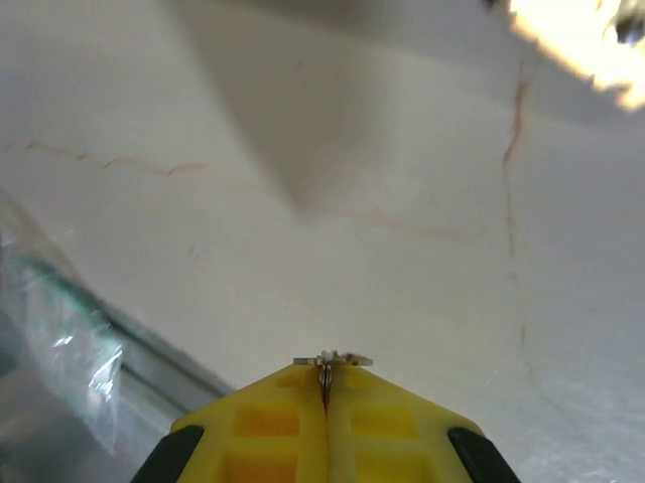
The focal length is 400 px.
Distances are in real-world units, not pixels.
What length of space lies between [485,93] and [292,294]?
0.070m

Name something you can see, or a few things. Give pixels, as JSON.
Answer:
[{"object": "key", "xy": [332, 359]}]

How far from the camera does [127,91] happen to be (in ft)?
0.366

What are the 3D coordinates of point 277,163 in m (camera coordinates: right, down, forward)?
(-0.010, -0.019, 0.096)

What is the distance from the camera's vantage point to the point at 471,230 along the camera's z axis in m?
0.078

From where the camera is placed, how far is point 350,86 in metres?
0.078

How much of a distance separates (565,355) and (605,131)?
0.044m

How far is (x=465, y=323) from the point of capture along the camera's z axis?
0.088 meters

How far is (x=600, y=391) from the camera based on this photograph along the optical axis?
78 mm

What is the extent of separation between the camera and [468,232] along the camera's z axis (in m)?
0.079

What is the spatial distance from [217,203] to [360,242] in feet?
0.146

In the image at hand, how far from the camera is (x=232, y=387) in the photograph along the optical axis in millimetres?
151

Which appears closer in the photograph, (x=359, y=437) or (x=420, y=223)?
(x=359, y=437)

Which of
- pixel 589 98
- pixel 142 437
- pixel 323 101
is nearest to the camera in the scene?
pixel 589 98

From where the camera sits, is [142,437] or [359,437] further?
[142,437]

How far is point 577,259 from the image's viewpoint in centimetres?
7.0

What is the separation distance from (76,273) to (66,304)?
0.021 meters

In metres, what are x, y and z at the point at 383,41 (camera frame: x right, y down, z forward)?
(0.011, -0.037, 0.072)
